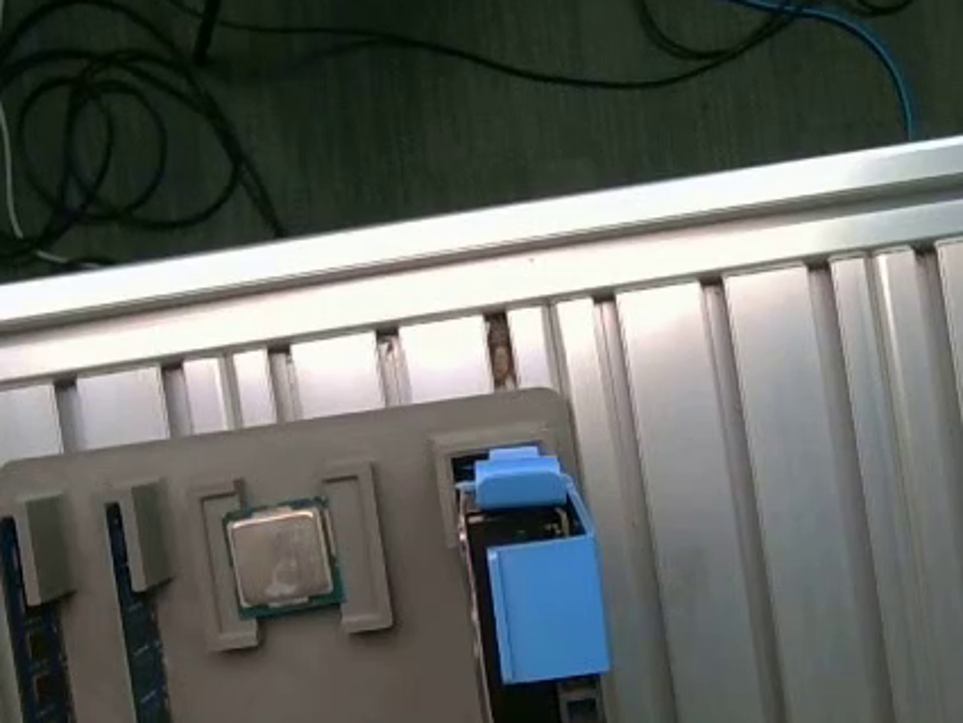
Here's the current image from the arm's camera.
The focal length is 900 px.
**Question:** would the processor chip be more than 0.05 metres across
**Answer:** No

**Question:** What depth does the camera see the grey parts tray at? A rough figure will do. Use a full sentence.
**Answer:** The distance from the camera to the grey parts tray is 0.32 metres.

